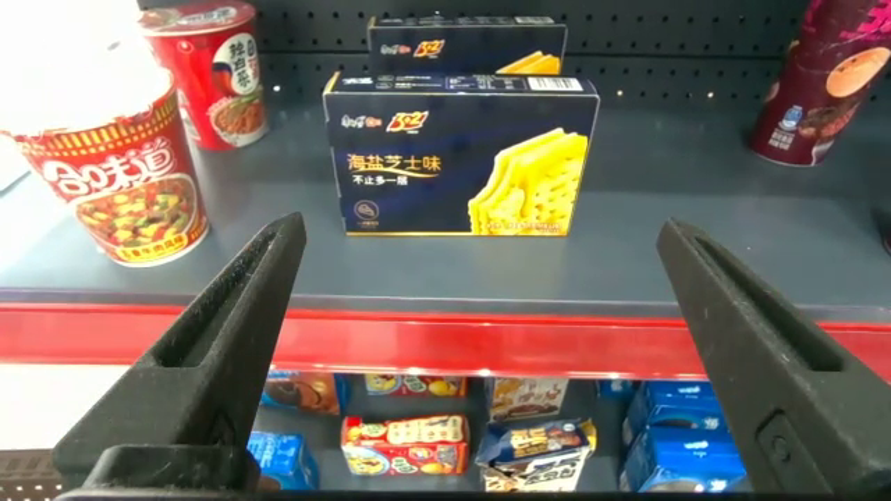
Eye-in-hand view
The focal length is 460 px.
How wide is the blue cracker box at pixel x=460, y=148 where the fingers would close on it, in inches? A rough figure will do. 4 inches
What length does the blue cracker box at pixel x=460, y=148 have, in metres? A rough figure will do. 0.16 metres
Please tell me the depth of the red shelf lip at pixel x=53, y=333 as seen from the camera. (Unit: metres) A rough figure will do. 0.28 metres
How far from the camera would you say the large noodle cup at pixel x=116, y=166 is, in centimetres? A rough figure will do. 24 centimetres
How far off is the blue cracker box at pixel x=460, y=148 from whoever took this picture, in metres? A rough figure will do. 0.28 metres
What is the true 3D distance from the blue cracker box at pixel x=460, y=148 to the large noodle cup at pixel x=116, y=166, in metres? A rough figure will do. 0.19 metres
